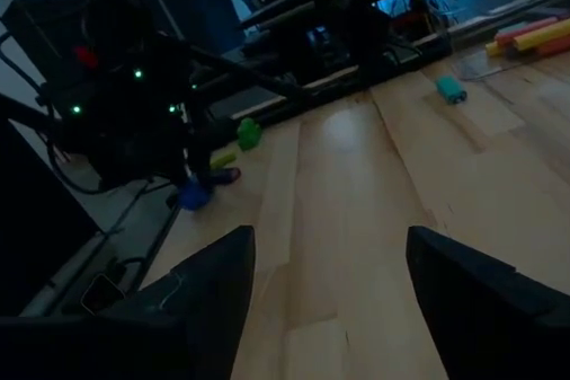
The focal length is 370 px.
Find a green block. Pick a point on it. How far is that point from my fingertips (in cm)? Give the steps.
Where the fingertips would meet: at (334, 241), depth ~ 10.9 cm
Green block: at (248, 133), depth ~ 66.3 cm
Ahead = object depth - fingertip depth = 66.3 - 10.9 = 55.4 cm
Right of the fingertips ~ -10.2 cm
Down from the fingertips ~ -10.0 cm
Total distance = sqrt(ahead**2 + right**2 + down**2) = sqrt(55.4**2 + (-10.2)**2 + (-10.0)**2) = 57.2 cm
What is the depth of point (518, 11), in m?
0.657
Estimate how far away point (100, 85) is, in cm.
43.9
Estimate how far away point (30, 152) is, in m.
2.614
